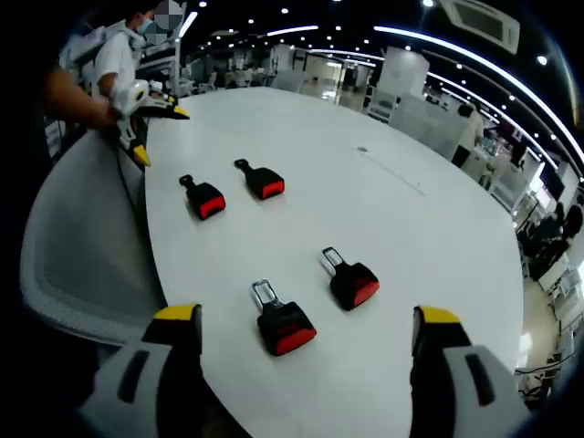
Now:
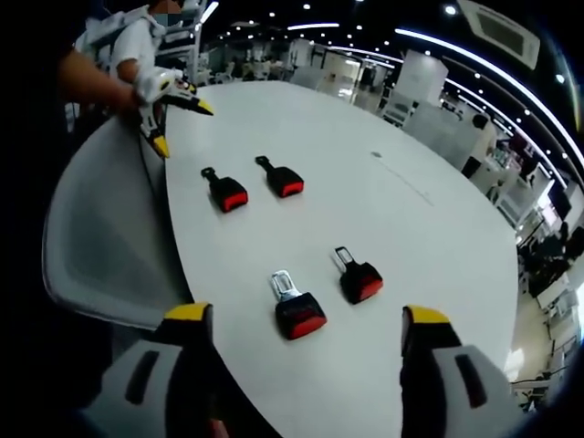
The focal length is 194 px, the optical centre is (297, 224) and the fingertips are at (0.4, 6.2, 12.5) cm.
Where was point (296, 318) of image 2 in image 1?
[281, 332]
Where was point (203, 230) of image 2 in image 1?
[180, 240]
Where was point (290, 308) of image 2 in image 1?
[274, 321]
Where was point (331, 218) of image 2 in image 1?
[316, 218]
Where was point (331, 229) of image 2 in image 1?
[316, 230]
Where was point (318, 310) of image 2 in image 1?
[305, 322]
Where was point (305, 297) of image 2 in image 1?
[289, 307]
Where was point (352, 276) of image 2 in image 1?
[343, 279]
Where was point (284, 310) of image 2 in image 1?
[267, 324]
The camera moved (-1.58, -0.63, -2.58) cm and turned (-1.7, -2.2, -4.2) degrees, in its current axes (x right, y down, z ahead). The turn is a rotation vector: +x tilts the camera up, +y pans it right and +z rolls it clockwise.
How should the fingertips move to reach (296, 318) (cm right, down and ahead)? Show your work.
Same point in image 1: (281, 332)
Lens distortion: too large to triangulate
Depth ≈ 19.5 cm
Right of the camera ≈ -0.1 cm
Down from the camera ≈ 10.3 cm
Offset = (right, down, depth) - fingertips = (-0.1, 10.3, 19.5) - (0.4, 6.2, 12.5) = (-0.5, 4.1, 7.0) cm
If I closed now, would that point be between the fingertips? no
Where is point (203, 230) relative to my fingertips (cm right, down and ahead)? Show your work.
Same point in image 1: (180, 240)
Lens distortion: too large to triangulate
Depth ≈ 28.2 cm
Right of the camera ≈ -15.1 cm
Down from the camera ≈ 1.0 cm
Offset = (right, down, depth) - fingertips = (-15.1, 1.0, 28.2) - (0.4, 6.2, 12.5) = (-15.5, -5.2, 15.7) cm
If I closed now, would that point be between the fingertips? no
